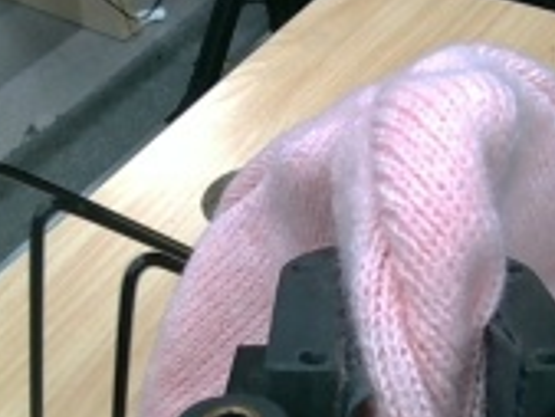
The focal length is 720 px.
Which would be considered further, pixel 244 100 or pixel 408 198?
pixel 244 100

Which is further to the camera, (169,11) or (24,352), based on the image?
(169,11)

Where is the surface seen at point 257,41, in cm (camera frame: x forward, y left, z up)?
(160.9, 3.8, 36.4)

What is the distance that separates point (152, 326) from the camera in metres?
0.364

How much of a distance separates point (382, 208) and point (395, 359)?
0.021 meters

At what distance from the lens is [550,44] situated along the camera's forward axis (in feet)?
1.553

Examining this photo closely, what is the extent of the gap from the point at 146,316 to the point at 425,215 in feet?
0.968

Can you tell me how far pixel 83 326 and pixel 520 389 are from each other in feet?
1.057

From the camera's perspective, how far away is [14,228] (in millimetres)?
1295

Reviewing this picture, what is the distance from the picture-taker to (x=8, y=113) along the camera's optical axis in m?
1.526

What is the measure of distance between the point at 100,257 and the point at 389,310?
1.089ft

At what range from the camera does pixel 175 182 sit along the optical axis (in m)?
0.432

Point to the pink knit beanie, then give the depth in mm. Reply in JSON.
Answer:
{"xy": [454, 185], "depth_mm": 93}

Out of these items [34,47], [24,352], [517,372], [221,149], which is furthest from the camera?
[34,47]

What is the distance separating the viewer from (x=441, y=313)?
0.086 metres

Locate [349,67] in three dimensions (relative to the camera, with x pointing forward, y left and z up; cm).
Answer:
(48.7, -5.0, 9.4)

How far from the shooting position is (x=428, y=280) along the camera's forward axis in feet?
0.288

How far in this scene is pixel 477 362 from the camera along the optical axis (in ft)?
0.286
